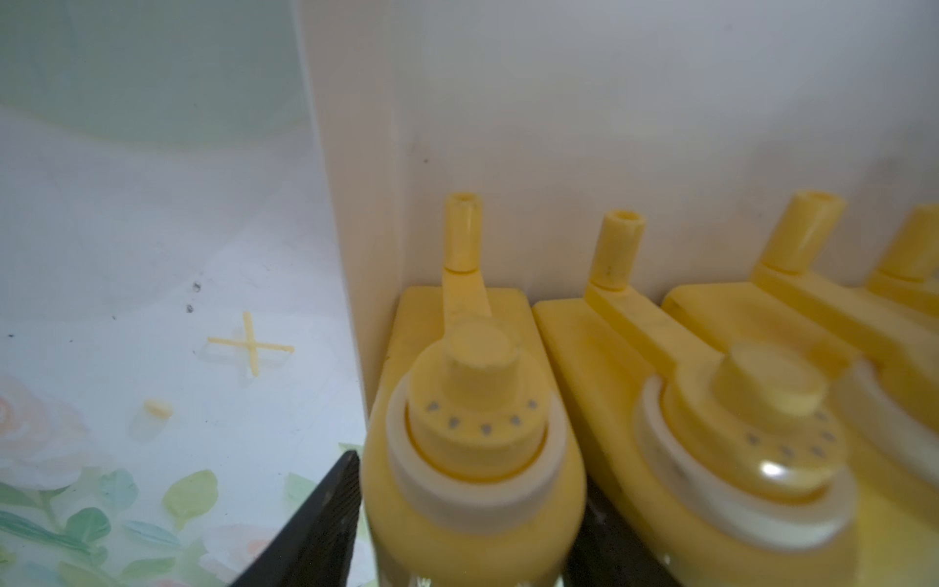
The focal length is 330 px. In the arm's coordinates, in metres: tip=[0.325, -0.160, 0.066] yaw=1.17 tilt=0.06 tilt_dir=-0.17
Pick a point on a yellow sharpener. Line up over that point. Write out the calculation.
Yellow sharpener: at (709, 435)
Spot straight below the gripper: (458, 347)
Offset right in the image ≈ 0.043 m
Offset up in the image ≈ 0.041 m (measured in the arm's xy plane; from this camera angle, the point appears below the landing spot)
Image right, in the arm's axes = (cos(yaw), sin(yaw)) = (cos(1.17), sin(1.17)) = (0.390, 0.921)
Image up, in the arm's axes = (-sin(yaw), cos(yaw)) = (-0.921, 0.390)
Move = offset right × image right + offset up × image up = 0.043 × (0.390, 0.921) + 0.041 × (-0.921, 0.390) = (-0.021, 0.056) m
New position = tip + move = (0.325, -0.160) + (-0.021, 0.056) = (0.304, -0.104) m
Distance to move = √((-0.021)² + 0.056²) = 0.060 m
Lined up to begin with (within 0.02 m)? 0.060 ≥ 0.02, so no
